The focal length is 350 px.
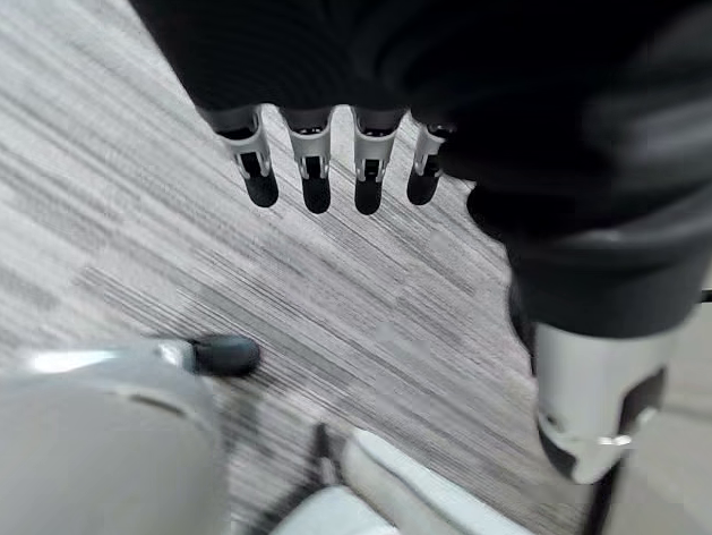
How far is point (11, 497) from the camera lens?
0.110 m

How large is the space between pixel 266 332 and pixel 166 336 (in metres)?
0.155

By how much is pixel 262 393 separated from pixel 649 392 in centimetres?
61.0

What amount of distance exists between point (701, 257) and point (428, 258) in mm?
700

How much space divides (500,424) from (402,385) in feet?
0.845

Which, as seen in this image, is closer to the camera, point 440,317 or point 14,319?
point 14,319

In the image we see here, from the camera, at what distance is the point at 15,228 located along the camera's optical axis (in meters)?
0.542

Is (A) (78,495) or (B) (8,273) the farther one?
(B) (8,273)

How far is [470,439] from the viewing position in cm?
72.1

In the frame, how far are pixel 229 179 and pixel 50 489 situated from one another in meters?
0.584

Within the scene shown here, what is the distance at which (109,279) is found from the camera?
0.570 meters

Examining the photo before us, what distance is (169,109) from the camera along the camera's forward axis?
0.631 m

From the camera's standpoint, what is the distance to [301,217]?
673 millimetres

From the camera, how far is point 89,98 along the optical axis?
0.592 meters

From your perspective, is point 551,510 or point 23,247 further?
point 551,510

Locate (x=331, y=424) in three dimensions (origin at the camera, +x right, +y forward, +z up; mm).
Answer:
(-46, 637, -289)

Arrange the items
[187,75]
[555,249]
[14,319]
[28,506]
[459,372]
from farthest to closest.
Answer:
[459,372], [14,319], [28,506], [187,75], [555,249]

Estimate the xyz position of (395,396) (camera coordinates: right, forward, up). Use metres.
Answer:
(0.078, 0.683, -0.254)

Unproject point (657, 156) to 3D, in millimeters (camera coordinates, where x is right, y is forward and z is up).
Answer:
(40, 47, 15)

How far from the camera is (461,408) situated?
0.725 meters

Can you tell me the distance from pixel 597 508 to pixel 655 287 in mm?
1072

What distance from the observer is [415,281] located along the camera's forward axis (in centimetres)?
73.2

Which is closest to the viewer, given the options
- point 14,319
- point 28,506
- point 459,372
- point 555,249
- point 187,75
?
point 555,249
